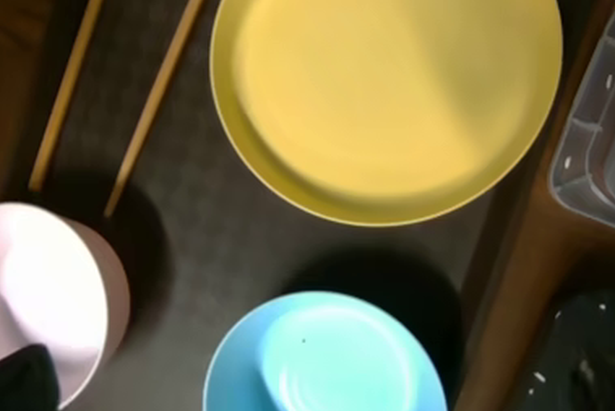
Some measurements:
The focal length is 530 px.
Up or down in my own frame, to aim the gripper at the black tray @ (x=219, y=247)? down
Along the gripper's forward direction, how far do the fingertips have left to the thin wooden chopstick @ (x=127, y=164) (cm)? about 23.3 centimetres
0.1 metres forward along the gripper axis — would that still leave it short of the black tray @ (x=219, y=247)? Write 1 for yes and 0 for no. 1
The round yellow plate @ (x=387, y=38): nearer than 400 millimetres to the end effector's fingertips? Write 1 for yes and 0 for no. 1
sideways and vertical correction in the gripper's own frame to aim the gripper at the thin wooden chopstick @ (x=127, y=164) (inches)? left: 4.3 inches and down: 1.9 inches
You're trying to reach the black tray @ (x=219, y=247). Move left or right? left
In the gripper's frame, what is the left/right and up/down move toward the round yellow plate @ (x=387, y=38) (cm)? right: 4.7 centimetres and up: 2.9 centimetres
